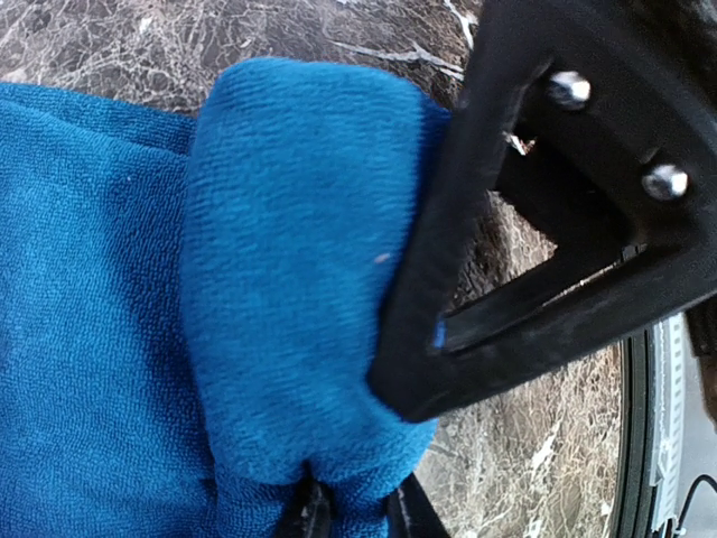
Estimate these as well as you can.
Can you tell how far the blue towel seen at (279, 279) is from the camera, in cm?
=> Around 6.9 centimetres
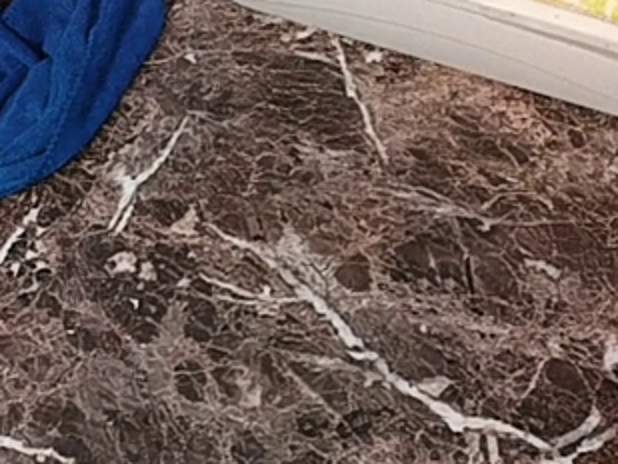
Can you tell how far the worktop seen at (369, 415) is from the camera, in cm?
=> Around 26.7 centimetres
